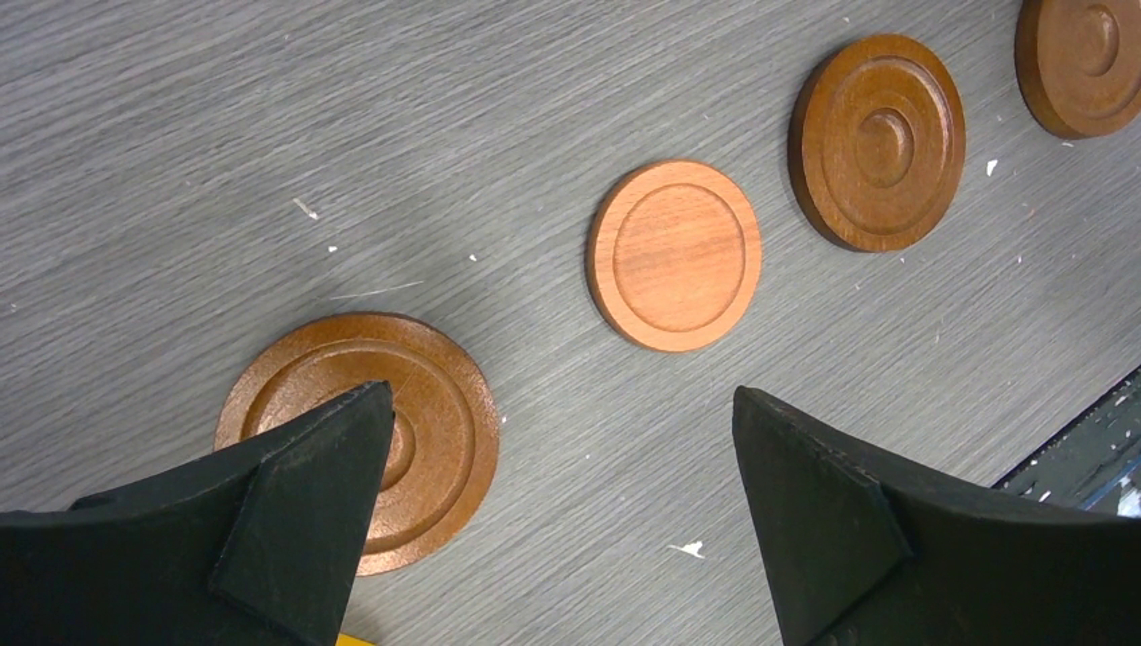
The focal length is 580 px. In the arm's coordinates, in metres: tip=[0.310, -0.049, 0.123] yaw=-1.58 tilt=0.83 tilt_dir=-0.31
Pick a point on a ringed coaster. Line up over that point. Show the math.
Ringed coaster: pixel (877, 135)
Going straight down, the gripper lands at: (486, 345)
Error right in the picture ≈ 0.203 m
Error up in the picture ≈ 0.104 m
Picture right, in the arm's axes = (cos(yaw), sin(yaw)) = (cos(-1.58), sin(-1.58)) = (-0.009, -1.000)
Picture up, in the arm's axes = (-sin(yaw), cos(yaw)) = (1.000, -0.009)
Move = error right × picture right + error up × picture up = 0.203 × (-0.009, -1.000) + 0.104 × (1.000, -0.009) = (0.102, -0.204) m
Goal = tip + move = (0.310, -0.049) + (0.102, -0.204) = (0.412, -0.253) m
Distance to move = √(0.102² + (-0.204)²) = 0.228 m
Lined up before moving (within 0.02 m)? 0.228 ≥ 0.02, so no
